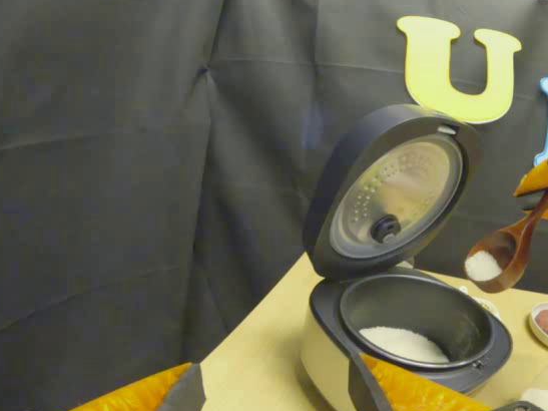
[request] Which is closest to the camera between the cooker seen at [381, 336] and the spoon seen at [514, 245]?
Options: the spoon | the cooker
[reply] the spoon
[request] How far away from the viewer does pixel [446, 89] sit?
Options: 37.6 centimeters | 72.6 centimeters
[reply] 72.6 centimeters
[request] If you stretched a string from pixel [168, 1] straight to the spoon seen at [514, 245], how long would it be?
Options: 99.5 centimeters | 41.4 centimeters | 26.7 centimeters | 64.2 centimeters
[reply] 99.5 centimeters
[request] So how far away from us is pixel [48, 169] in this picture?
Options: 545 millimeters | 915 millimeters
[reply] 545 millimeters
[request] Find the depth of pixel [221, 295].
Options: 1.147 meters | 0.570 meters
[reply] 1.147 meters
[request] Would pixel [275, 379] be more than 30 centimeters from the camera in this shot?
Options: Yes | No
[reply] Yes
